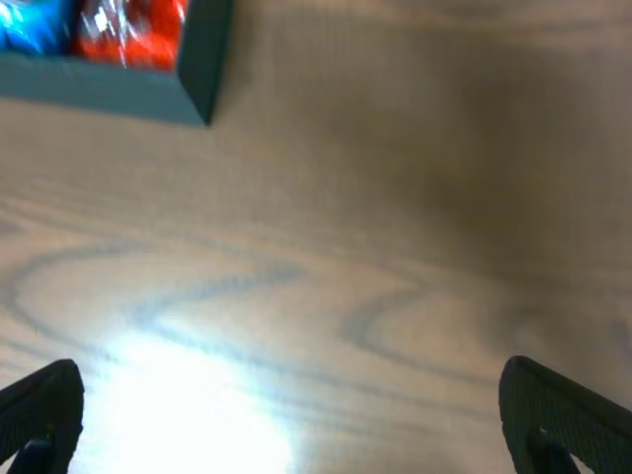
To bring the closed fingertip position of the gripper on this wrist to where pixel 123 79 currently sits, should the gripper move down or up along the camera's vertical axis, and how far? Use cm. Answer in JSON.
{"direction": "up", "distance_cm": 11.8}

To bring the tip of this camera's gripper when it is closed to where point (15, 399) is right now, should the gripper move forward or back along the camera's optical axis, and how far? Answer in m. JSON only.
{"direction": "back", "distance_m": 0.024}

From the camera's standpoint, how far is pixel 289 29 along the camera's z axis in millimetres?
295

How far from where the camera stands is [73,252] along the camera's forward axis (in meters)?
0.275

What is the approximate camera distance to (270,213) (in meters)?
0.284

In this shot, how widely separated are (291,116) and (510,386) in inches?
9.22

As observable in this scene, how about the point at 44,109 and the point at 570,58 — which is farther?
the point at 570,58

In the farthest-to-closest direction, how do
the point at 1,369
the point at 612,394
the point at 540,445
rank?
the point at 612,394 > the point at 1,369 > the point at 540,445

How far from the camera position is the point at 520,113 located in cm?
29.9

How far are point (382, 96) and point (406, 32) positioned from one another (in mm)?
50

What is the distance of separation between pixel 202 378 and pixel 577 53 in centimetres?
33.6

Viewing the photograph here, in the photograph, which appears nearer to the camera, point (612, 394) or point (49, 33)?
point (49, 33)

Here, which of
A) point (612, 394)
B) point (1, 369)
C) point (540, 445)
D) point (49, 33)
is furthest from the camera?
point (612, 394)

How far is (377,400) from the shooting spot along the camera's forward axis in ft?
0.911

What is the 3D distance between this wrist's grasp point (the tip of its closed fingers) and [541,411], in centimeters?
5.1

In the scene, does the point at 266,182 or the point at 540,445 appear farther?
the point at 266,182

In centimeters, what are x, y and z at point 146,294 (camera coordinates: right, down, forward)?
(-11.2, 3.8, 27.5)

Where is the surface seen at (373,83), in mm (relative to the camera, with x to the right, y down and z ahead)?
(39, -105, 295)

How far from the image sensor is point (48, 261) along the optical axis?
0.896 feet

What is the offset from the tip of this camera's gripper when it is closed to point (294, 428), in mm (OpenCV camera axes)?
(-7, 88, 179)

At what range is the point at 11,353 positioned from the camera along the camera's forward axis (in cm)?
26.7

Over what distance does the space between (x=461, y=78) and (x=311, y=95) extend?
10.3 centimetres

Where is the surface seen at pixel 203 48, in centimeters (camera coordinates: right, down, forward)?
(-6.6, -11.1, 24.5)

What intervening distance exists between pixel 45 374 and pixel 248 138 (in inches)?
8.95

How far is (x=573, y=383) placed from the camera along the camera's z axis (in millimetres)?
80

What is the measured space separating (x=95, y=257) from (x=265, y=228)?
0.115m

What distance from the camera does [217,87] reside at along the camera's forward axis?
28.9 cm
